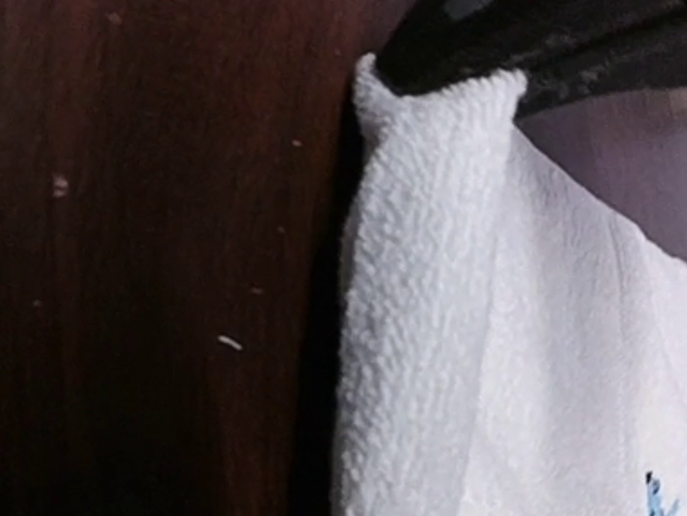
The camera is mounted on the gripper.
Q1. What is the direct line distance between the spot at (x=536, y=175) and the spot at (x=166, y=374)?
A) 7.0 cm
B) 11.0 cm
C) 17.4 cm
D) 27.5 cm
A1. B

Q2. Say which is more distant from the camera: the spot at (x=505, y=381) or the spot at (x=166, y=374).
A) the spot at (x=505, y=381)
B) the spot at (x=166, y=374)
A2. A

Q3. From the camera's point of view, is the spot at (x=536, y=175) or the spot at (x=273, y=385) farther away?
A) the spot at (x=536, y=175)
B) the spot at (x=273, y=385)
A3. A

